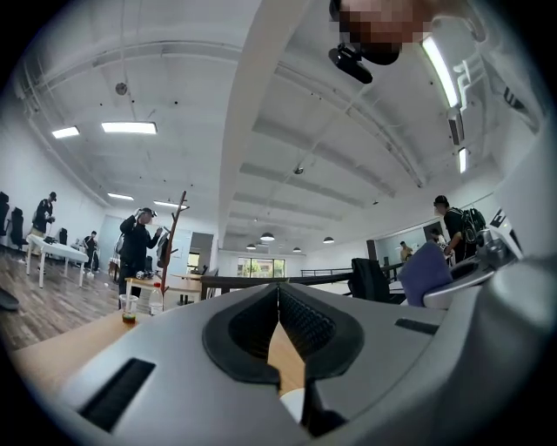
Input: How distant is pixel (289, 191) from pixel (251, 284), in meters? Round it.
Output: 3.9
Input: the camera and pixel (214, 230) less than 10 m apart? Reply YES or NO.
Output: YES
Input: How far away does pixel (289, 191) sit from the point where this was shot, in meters? Round it.
Output: 4.5
Input: Give me the range from the camera to pixel (280, 186). (in meters) Round it.
Output: 4.2
Input: Would pixel (310, 202) be farther from the viewpoint than pixel (287, 232)? Reply YES or NO.
Output: NO
